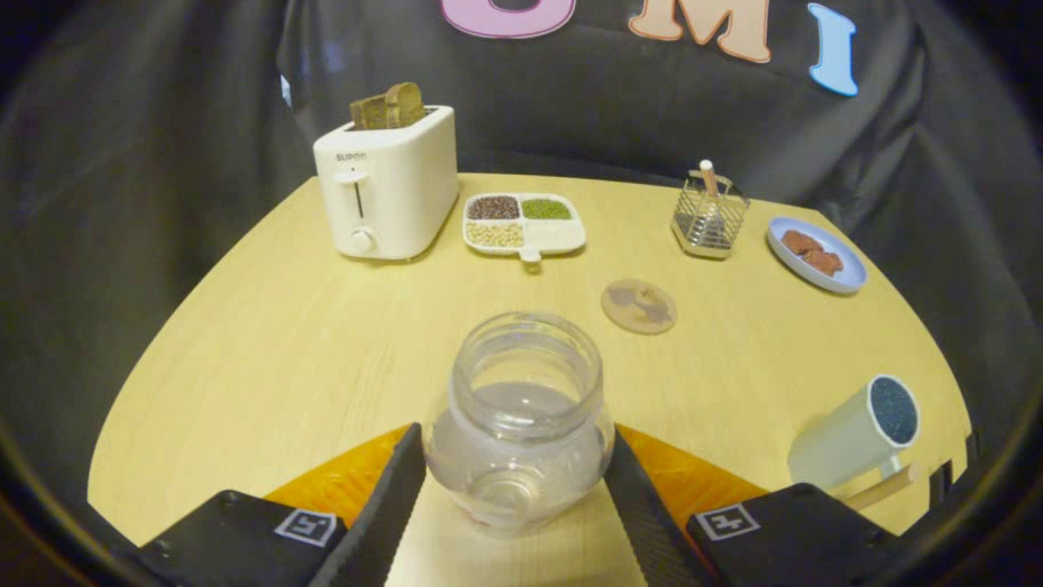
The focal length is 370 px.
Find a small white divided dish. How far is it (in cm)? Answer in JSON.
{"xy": [550, 235], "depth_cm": 44.3}
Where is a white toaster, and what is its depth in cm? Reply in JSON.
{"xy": [382, 167], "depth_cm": 31.7}
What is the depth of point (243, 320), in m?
0.311
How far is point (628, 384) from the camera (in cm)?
30.0
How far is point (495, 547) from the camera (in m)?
0.189
